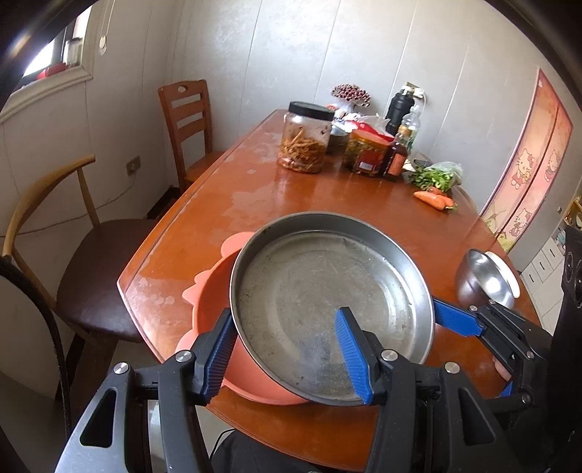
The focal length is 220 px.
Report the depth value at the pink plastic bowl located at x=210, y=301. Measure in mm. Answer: 174
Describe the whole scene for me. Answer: A black gripper holds a round, shallow grey dish above a pink bowl on a shiny wooden table. Jars, bottles and a green packet are gathered toward the far end of the table. Two chairs stand beside it, near plain pale walls.
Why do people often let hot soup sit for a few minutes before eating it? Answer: They let it cool so that it doesn't burn their mouth.
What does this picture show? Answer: It shows a black gripper holding a round grey dish over a wooden table that has a pink bowl, jars and bottles on it.
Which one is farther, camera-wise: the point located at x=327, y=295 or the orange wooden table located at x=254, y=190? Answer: orange wooden table
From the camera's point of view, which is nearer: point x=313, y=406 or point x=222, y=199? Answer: point x=313, y=406
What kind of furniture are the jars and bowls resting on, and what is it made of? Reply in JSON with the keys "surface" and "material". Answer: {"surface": "table", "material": "wood"}
